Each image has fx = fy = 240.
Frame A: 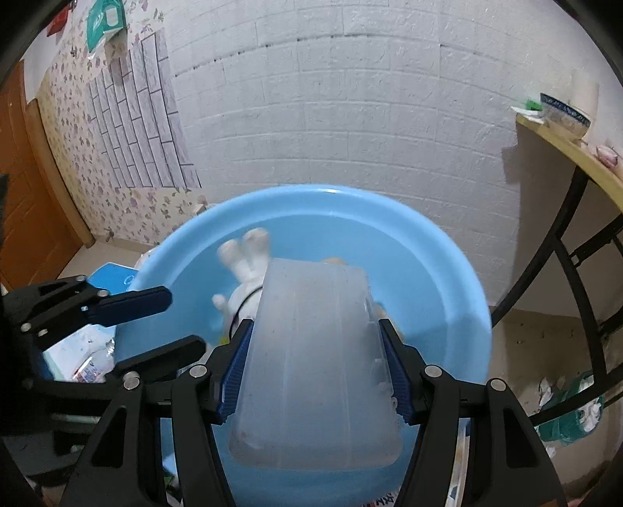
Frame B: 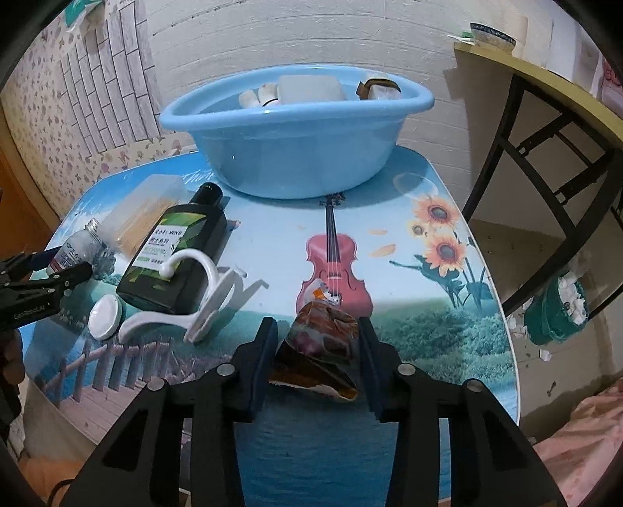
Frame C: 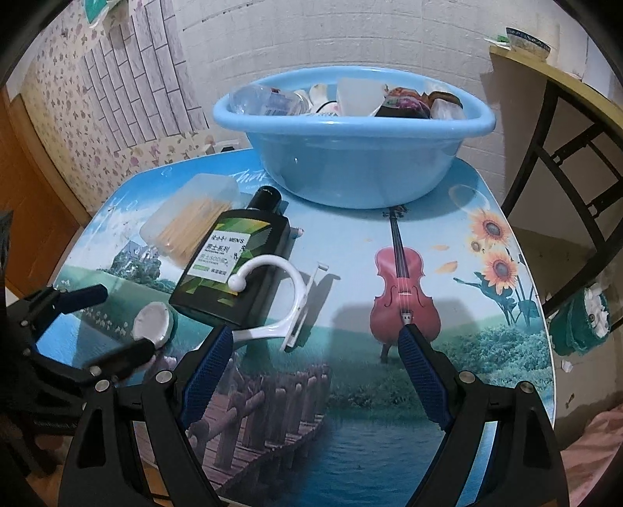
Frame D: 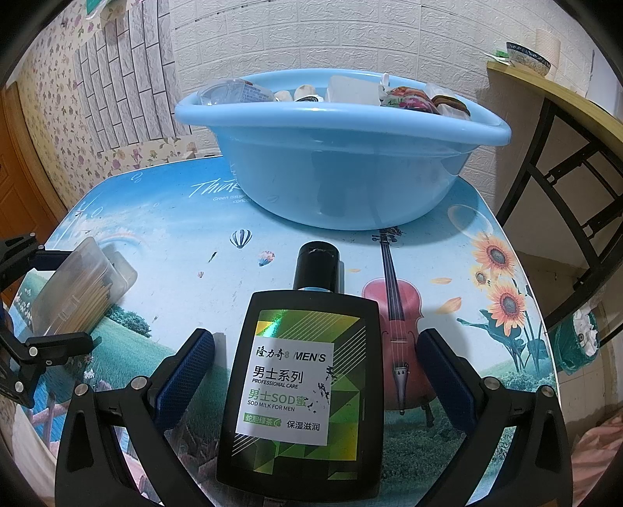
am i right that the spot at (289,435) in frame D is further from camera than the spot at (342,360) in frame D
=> No.
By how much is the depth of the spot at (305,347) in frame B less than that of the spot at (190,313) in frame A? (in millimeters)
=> 91 mm.
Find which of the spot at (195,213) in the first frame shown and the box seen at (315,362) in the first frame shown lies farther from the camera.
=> The spot at (195,213) in the first frame shown.
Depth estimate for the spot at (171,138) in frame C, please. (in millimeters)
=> 734 mm.
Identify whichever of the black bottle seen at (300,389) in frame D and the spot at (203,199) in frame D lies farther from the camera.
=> The spot at (203,199) in frame D.
